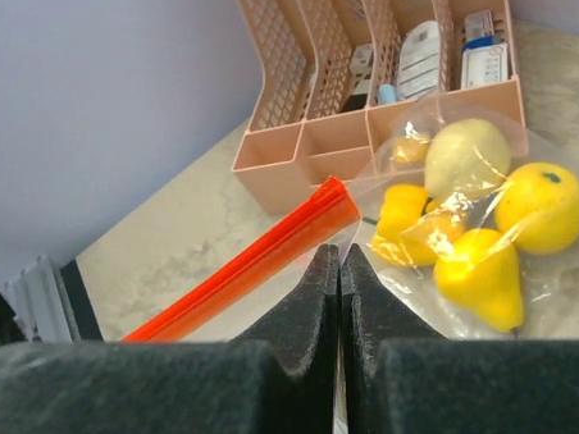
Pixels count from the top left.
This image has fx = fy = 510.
Nearer to camera: point x=188, y=164, or point x=265, y=78? -> Point x=265, y=78.
Under 130 cm from the camera, point x=13, y=170? Return a boolean. -> True
What depth would a depth sensor at the camera report for point x=7, y=208? -> 74.0 cm.
Estimate the camera's range to point x=39, y=195. -> 75.1 cm.
